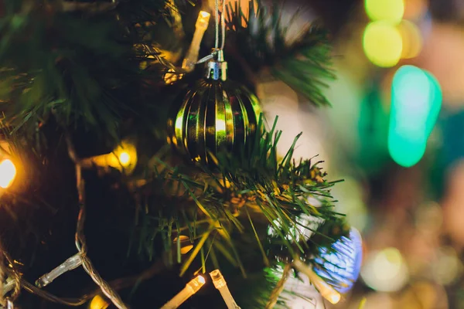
Does the gold and green bauble at [214, 115] measure less than 3.3 inches from side to side?
[A] No
[B] Yes
=> [B]
width of the string light at [192, 49]? Measure in inches.
=> 0.2 inches
The ornament metal cap at [217, 66] or the string light at [192, 49]: which one's larger?
[A] the ornament metal cap
[B] the string light
=> [B]
Width across the ornament metal cap at [217, 66], please. Measure in inches.
=> 0.4 inches
distance camera the string light at [192, 49]
[A] 5.4 inches
[B] 3.5 inches
[C] 8.4 inches
=> [C]
